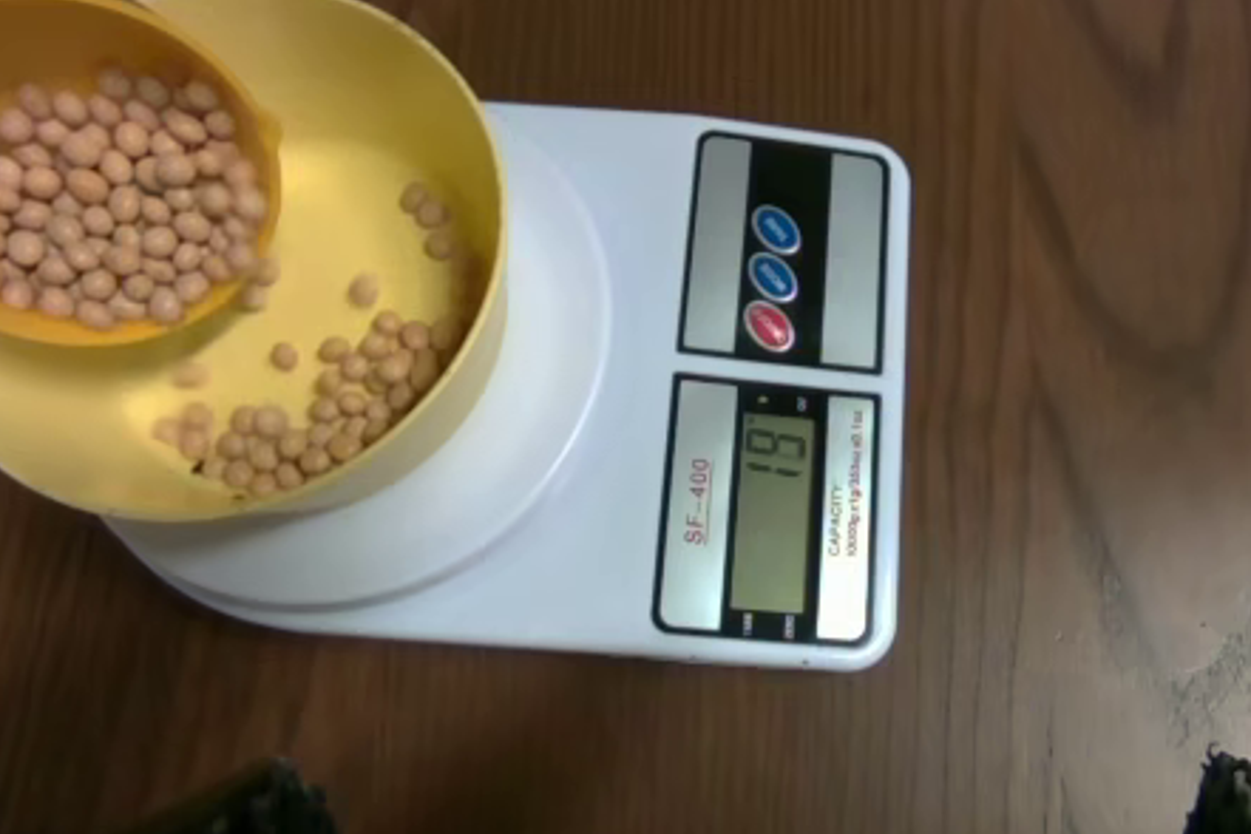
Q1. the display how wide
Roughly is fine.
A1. 0.02 m

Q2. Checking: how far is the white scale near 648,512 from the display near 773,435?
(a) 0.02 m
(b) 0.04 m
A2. (b)

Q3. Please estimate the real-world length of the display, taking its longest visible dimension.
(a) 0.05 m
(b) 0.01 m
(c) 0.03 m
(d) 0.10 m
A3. (a)

